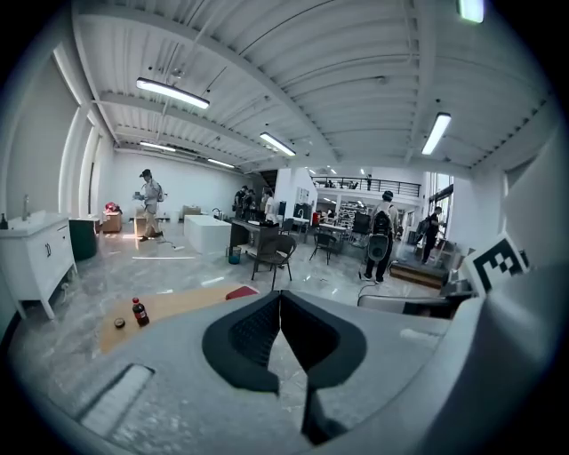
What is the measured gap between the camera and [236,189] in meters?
5.637

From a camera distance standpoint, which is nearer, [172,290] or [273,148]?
[172,290]

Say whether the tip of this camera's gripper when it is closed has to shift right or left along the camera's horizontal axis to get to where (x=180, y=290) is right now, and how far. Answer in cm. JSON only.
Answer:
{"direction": "left", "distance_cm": 123.7}

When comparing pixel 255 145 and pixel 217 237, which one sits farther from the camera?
pixel 255 145

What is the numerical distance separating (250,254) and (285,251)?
113.7cm

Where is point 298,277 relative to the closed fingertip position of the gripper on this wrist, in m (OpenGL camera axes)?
(0.271, -0.823, -2.060)

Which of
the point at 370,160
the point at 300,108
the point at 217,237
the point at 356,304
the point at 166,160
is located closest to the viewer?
the point at 356,304

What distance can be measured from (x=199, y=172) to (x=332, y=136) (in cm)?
488.8

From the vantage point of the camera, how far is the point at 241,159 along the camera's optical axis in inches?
201.19

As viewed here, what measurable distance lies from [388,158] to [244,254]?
4.383 meters

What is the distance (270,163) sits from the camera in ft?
16.293

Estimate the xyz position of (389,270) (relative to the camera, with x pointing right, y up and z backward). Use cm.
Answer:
(265.1, -110.1, -268.8)

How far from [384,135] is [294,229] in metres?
3.778

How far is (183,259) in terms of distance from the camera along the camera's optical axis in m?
2.026

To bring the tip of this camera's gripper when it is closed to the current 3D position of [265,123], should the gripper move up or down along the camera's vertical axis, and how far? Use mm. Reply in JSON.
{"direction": "up", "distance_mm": 2338}

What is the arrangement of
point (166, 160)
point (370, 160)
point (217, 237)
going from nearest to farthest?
1. point (217, 237)
2. point (370, 160)
3. point (166, 160)

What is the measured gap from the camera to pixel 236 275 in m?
1.955

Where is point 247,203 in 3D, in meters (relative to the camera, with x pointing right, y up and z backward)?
(-1.230, 0.824, -4.731)

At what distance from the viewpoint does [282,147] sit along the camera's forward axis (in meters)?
3.062

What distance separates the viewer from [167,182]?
4.003 meters

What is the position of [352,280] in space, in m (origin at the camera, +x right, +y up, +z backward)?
(1.312, -1.014, -2.225)

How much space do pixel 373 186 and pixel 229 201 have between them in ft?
20.283

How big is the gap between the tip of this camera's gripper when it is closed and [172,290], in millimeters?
1898

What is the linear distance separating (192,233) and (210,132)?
280.9cm

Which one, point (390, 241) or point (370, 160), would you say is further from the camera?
point (370, 160)

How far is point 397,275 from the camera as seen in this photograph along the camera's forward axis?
2.462 metres

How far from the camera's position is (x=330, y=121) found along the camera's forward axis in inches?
84.68
